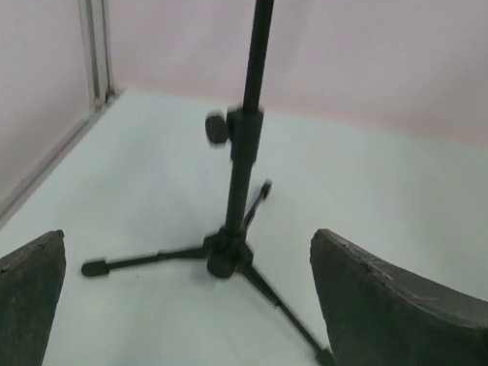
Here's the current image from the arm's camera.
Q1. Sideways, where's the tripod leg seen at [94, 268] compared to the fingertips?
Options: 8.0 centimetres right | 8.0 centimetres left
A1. 8.0 centimetres left

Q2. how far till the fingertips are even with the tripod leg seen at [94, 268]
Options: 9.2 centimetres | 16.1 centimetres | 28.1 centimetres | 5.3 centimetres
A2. 9.2 centimetres

